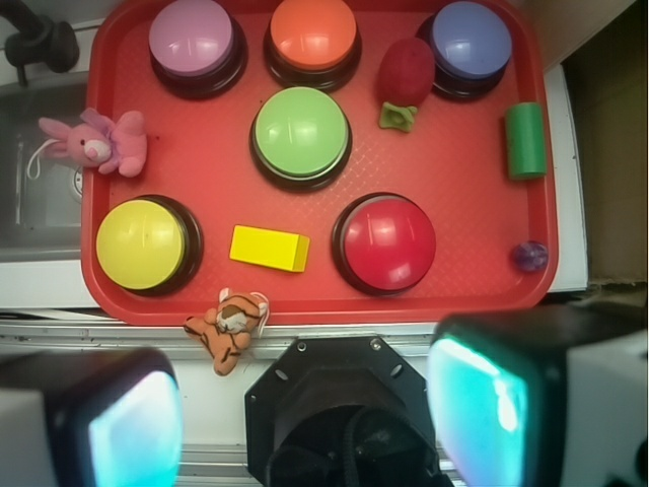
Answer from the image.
Relative to the camera, pixel [228, 136] sits at a depth of 29 centimetres.
From the camera's viewpoint, the farther of the yellow button at pixel [143, 244] and the red tray at pixel [456, 203] is the red tray.
The 3D distance between pixel [488, 123] and the red tray at pixel [456, 203] comes to 8 centimetres.
The scene depth at pixel [325, 265] is 29 centimetres.
Along the camera's viewing axis, the small yellow wedge block at pixel [269, 248] is 27 centimetres out.
The real-world distance between the small yellow wedge block at pixel [269, 248] and the yellow button at pixel [143, 244] is approximately 10 centimetres.
